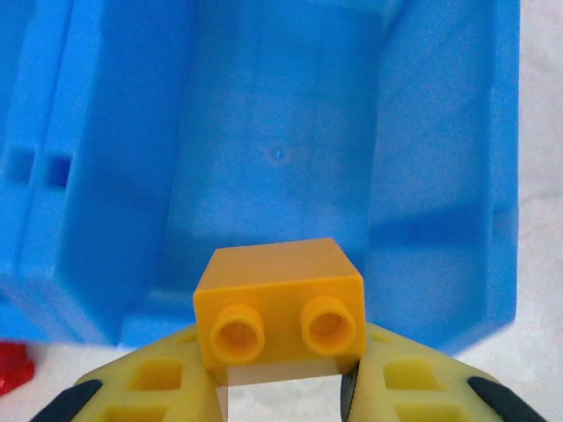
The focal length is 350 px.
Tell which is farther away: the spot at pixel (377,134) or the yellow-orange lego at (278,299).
I think the spot at pixel (377,134).
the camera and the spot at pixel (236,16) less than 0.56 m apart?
yes
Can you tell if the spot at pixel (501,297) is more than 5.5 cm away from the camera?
yes
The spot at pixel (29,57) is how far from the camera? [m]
About 0.107 m.
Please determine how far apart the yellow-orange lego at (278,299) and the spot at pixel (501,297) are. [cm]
approx 8.7 cm
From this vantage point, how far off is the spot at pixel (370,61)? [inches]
It's about 9.2 in away.
